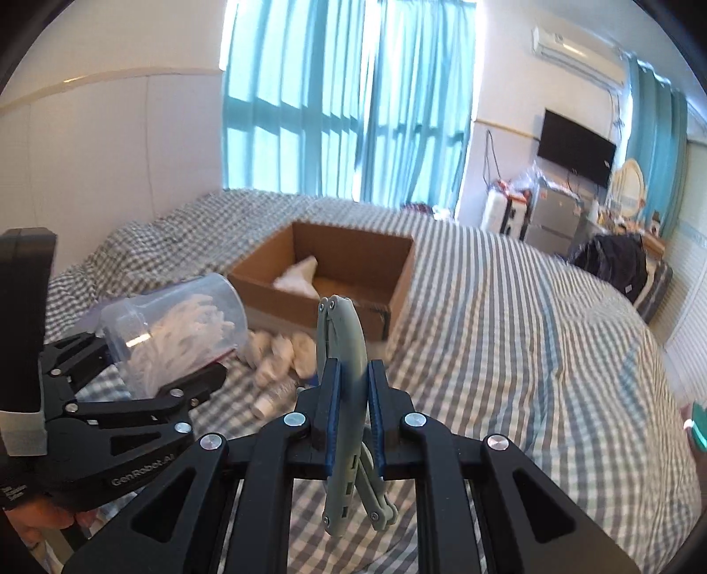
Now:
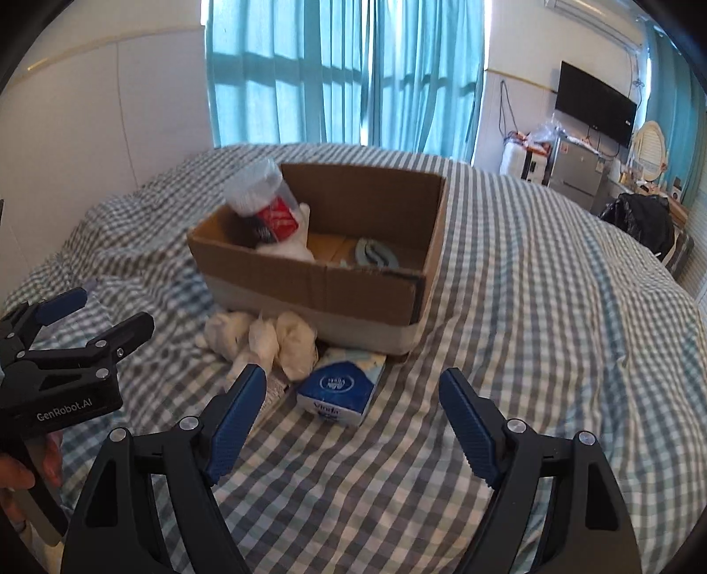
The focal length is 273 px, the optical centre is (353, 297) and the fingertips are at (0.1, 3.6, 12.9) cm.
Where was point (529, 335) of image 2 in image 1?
[473, 355]
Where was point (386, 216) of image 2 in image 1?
[369, 267]
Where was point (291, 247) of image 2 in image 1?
[303, 286]
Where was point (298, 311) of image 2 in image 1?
[306, 331]
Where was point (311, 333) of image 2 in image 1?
[315, 346]
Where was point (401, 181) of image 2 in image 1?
[381, 241]
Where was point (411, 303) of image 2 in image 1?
[381, 329]
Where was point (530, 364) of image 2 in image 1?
[471, 374]
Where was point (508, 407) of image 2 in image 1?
[450, 401]
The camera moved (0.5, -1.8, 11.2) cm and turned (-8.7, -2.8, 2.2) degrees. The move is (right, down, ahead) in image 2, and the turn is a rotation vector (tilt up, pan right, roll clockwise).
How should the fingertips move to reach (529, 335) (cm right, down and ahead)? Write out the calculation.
Same point in image 1: (473, 355)
Lens distortion: too large to triangulate
Depth by eye ≈ 23.4 cm
Right of the camera ≈ 17.9 cm
Down from the camera ≈ 3.9 cm
From the fingertips = (right, down, depth) - fingertips = (17.9, 3.9, 23.4) - (0.1, 3.6, 12.9) = (17.8, 0.3, 10.5) cm
Between the fingers? no
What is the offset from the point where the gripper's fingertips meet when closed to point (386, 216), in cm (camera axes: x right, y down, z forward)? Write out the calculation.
Same point in image 1: (369, 267)
Lens distortion: small
Corrected for the turn = (369, 267) rotated by (8.7, 2.8, -2.2) degrees = (381, 223)
Disparity in y = 223 - 216 = 7 px, too small to triangulate
Depth by eye ≈ 33.8 cm
Right of the camera ≈ 4.2 cm
Down from the camera ≈ -10.3 cm
From the fingertips = (right, down, depth) - fingertips = (4.2, -10.3, 33.8) - (0.1, 3.6, 12.9) = (4.1, -13.9, 20.9) cm
Between the fingers? no
